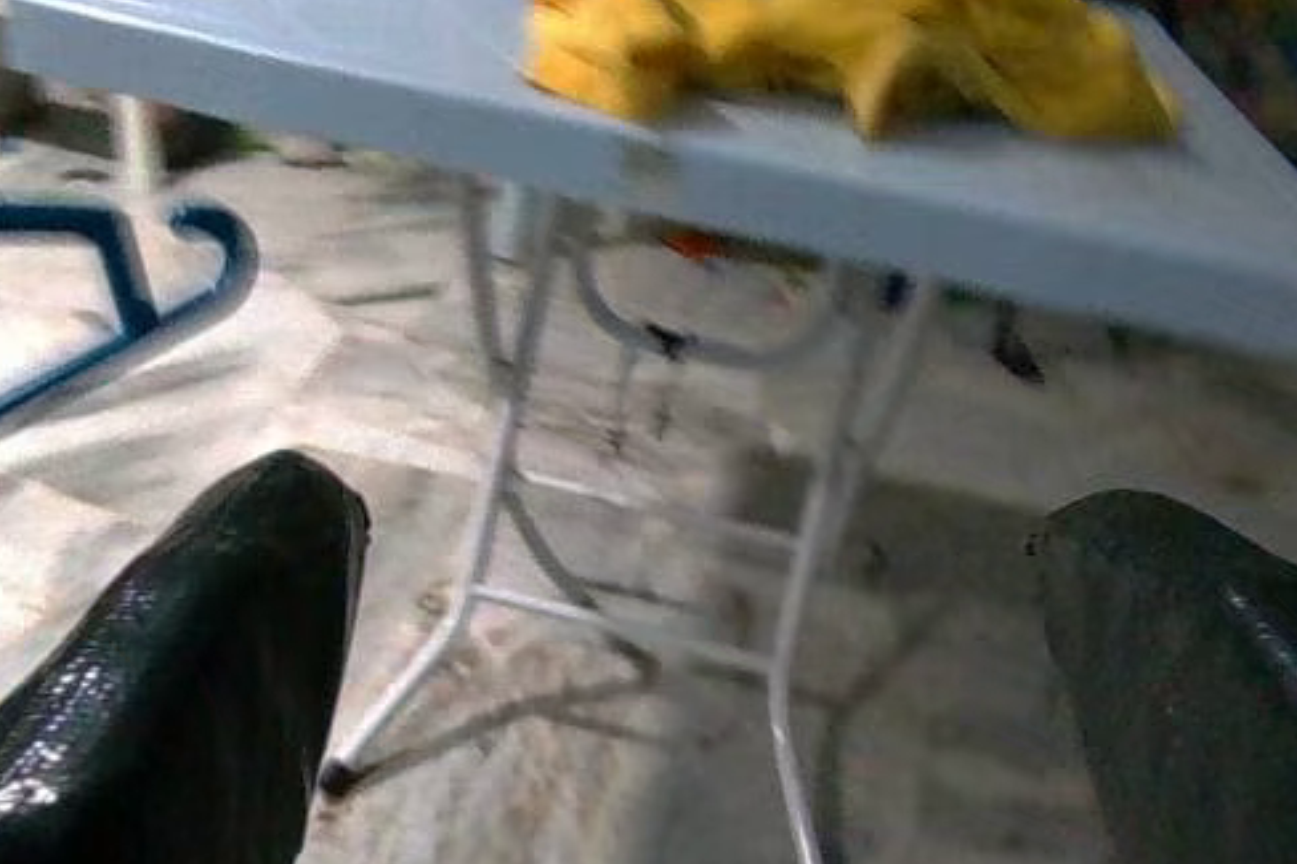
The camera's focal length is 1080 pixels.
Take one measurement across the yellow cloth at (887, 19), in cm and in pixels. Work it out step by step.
Actual size ≈ 35.3 cm
Edge pixels: (533, 16), (1118, 22)
Apparent size = √((1118 − 533)² + (22 − 16)²) = 585 px
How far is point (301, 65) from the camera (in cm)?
56.6
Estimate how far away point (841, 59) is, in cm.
60.4
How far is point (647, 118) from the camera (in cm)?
55.2
